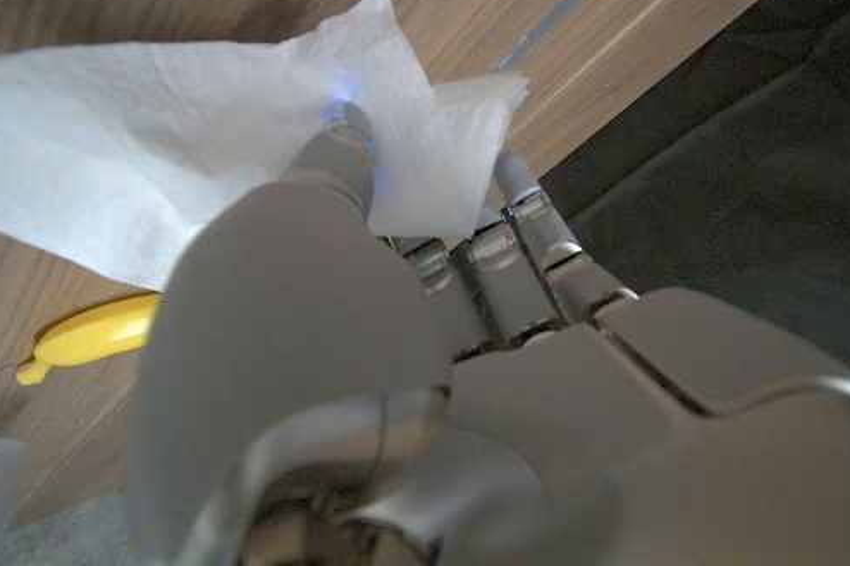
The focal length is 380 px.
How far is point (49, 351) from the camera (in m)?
0.261
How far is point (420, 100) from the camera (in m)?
0.130
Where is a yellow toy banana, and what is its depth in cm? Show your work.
Location: (104, 332)
Opposite edges: (79, 313), (96, 360)
Apparent size = √((96 - 79)² + (360 - 313)²) = 50 px
Physical size ≈ 3.4 cm
Distance from the camera = focal length · physical size / apparent size = 380 · 3.4 / 50 = 25.8 cm
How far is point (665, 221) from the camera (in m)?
0.432
